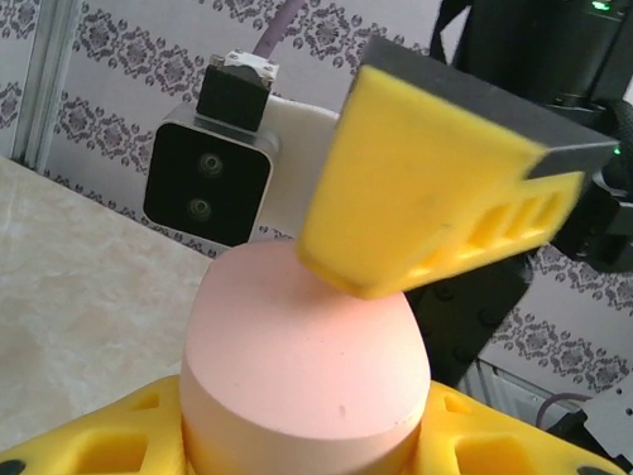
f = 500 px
depth check: the spot at 297,52 vs the pink charging case at pixel 301,384, which is farther
Tell me briefly. Answer: The spot at 297,52, it's more distant.
Tell me how far it is between the pink charging case at pixel 301,384 and the spot at 154,249. No need to be exact. Tell me briefly. Answer: Straight line: 63 centimeters.
Is the spot at 233,313 less than 4 centimeters away from where the picture was taken? Answer: No.
The spot at 297,52 to the spot at 542,268, how far? No need to be exact. Tell me briefly. Answer: Approximately 46 centimeters.
The spot at 354,264 is how far from the camera? No need to be exact. Tell me briefly. Answer: Somewhere near 8 centimeters.
How far does the spot at 434,153 lie from the point of view of this shot? No need to be exact. Tell me briefly. Answer: It's about 8 centimeters away.
